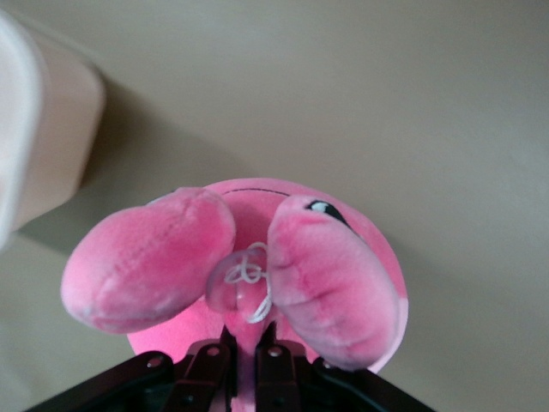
### What depth does the camera see pixel column 239, row 366 at (millimeters)? Answer in JSON.
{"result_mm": 124}

### farther from camera: pixel column 111, row 269 or the plush seen at column 258, row 258? Answer in JSON.
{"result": "plush seen at column 258, row 258"}

### Which is the far one, pixel column 454, row 30 or pixel column 412, row 277? Answer in JSON.
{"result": "pixel column 412, row 277"}

### How far is pixel column 355, row 134 located from the plush seen at column 258, row 258 (millimeters)? Answer in JSON.
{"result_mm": 291}

### I need the actual distance from pixel column 454, row 30 to pixel column 101, row 134, not the on-screen one. [millimeters] Answer in JSON.
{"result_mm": 418}

### From the camera's point of view, is pixel column 101, row 134 more than 200 millimeters away? Answer in JSON.
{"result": true}

### How far away does pixel column 329, row 142 sit from the point where this was shot (millimeters)? Answer in JSON.
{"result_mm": 388}

### Distance of pixel column 355, row 134 from the lens (millimeters)? Answer in JSON.
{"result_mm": 383}

